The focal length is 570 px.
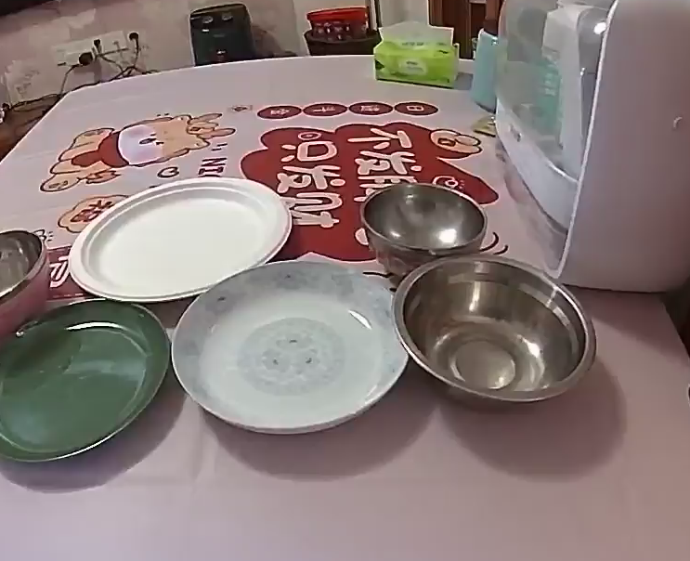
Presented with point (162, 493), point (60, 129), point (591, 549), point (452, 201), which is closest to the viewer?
point (591, 549)

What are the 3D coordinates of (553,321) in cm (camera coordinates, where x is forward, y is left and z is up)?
(42.3, -16.3, -2.5)

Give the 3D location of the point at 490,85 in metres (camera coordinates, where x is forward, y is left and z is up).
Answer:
(0.810, -0.225, 0.300)

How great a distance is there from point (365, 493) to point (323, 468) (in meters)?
0.03

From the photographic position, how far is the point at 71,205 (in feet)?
2.15

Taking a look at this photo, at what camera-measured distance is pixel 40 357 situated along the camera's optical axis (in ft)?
1.42

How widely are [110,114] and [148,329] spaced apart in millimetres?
615

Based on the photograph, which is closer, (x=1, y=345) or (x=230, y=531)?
(x=230, y=531)

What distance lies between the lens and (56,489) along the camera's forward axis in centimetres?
34.0

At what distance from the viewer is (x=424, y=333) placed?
1.399 ft

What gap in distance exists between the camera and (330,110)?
0.83 meters

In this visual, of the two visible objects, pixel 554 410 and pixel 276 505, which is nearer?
pixel 276 505

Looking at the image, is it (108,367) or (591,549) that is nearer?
(591,549)

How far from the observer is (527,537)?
0.32m

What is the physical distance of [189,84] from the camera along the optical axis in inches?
38.34

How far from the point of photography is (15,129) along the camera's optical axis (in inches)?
79.58

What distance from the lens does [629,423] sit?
15.14 inches

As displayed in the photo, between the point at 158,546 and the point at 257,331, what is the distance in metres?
0.19

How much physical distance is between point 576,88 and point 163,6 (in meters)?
2.12

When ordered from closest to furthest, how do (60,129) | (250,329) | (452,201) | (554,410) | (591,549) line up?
1. (591,549)
2. (554,410)
3. (250,329)
4. (452,201)
5. (60,129)

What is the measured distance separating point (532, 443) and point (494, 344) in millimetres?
94

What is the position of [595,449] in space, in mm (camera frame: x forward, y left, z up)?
(367, -184, -108)

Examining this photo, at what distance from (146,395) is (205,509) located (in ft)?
0.34
